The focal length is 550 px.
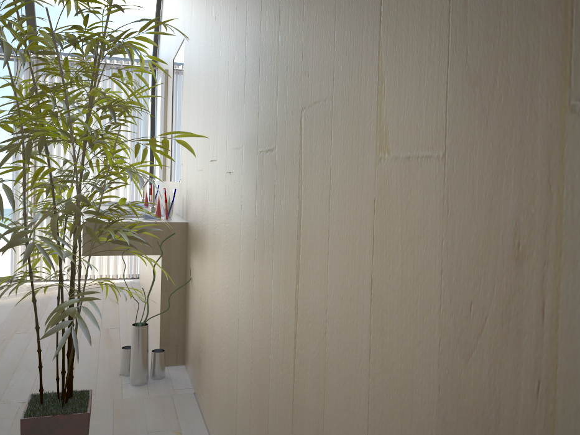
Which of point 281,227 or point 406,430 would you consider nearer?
point 406,430

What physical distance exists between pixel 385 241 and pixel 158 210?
2.44m

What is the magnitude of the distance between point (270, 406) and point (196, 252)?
134cm

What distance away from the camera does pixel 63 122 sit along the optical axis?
1.71m

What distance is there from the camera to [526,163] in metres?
0.54

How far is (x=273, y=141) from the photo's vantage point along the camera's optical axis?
54.4 inches

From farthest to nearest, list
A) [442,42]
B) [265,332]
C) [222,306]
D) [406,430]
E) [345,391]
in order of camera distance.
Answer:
[222,306] → [265,332] → [345,391] → [406,430] → [442,42]

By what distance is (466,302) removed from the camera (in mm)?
632

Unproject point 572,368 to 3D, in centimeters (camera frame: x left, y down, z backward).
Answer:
(-25, 13, -49)

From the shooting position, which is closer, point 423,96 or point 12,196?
point 423,96

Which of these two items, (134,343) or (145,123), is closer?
(134,343)

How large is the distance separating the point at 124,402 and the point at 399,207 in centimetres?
211

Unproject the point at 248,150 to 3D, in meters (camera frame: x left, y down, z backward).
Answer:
(0.13, -0.20, -1.64)

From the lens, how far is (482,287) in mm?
606

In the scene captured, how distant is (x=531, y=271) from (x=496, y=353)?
10 centimetres

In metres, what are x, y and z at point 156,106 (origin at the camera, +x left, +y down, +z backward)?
(1.31, -1.09, -5.32)

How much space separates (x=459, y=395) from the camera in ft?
2.13

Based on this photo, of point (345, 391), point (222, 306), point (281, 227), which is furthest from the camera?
point (222, 306)

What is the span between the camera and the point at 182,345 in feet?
9.80

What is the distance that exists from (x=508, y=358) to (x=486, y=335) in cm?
4

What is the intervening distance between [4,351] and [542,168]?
3.30m

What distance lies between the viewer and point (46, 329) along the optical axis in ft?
5.28

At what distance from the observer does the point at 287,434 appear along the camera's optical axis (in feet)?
4.14
